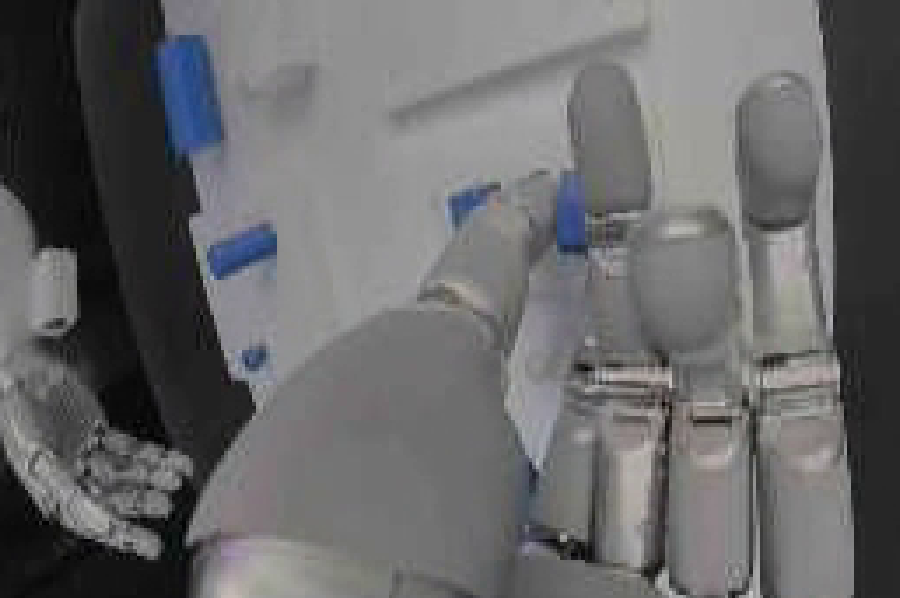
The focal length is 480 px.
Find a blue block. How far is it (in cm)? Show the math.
Pixel: (183, 61)
Edges: (179, 35), (198, 149)
Apparent size = sqrt((198 - 179)^2 + (149 - 35)^2) = 116 px
Physical size ≈ 6.1 cm
Depth = focal length * physical size / apparent size = 480 * 6.1 / 116 = 25.2 cm
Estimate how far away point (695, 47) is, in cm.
13.4
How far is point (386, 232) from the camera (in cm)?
22.0
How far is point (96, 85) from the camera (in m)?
0.457
